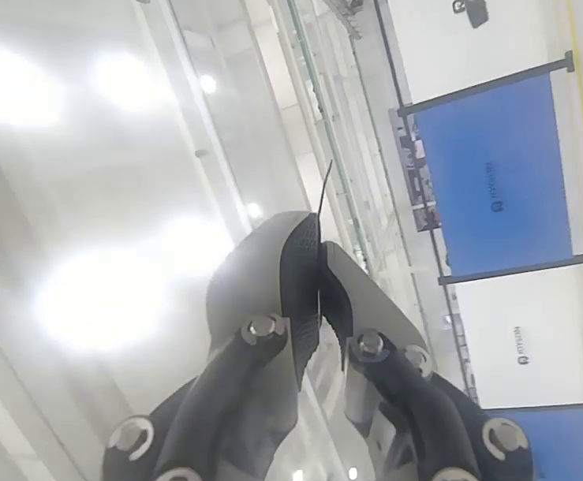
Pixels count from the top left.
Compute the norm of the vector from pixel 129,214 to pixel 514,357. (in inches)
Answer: The distance is about 169.3 inches.
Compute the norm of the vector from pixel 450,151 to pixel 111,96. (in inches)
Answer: The distance is about 143.2 inches.
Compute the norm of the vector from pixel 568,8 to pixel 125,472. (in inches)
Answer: The distance is about 122.9 inches.
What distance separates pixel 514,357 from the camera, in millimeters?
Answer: It's roughly 3174 millimeters from the lens.
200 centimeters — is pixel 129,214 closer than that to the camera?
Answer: no
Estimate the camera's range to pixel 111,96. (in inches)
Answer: Estimated at 169.3 inches.
